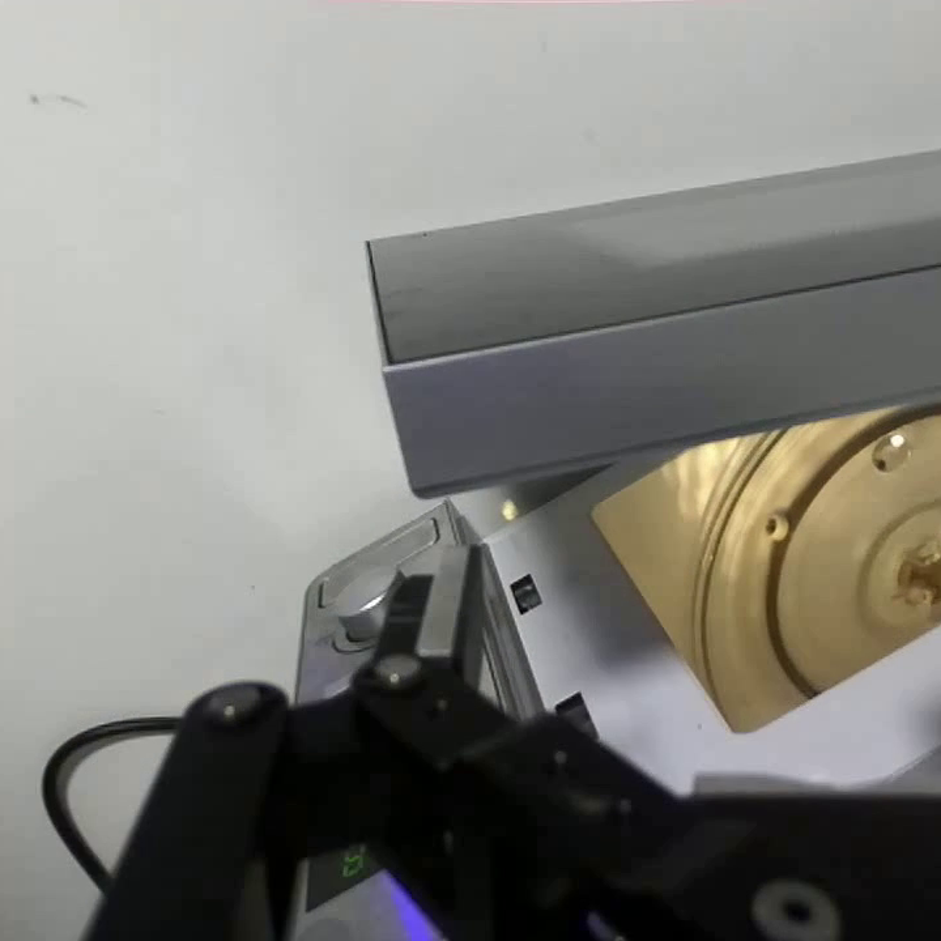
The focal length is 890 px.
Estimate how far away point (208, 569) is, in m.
0.427
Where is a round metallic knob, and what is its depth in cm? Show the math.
Position in the image: (363, 599)
Edge pixels: (347, 639), (377, 567)
Size in the image = sqrt((377 - 347)^2 + (639 - 567)^2) = 78 px
Physical size: about 3.1 cm
Depth = focal length * physical size / size in the image = 890 * 3.1 / 78 = 35.4 cm
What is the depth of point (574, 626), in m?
0.336
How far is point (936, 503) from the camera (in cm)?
44.9
